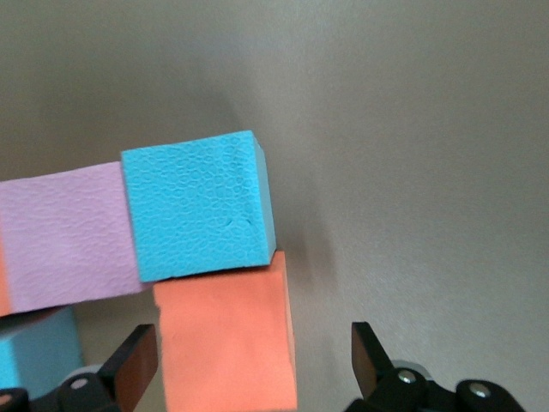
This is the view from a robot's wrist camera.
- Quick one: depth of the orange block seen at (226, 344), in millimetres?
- about 145 mm
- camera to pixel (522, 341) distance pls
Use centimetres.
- about 20.0 cm
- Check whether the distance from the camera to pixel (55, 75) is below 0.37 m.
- yes
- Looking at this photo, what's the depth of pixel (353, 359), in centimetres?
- about 14.5 cm
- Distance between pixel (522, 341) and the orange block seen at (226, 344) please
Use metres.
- about 0.181 m
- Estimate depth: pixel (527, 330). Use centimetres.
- about 19.9 cm
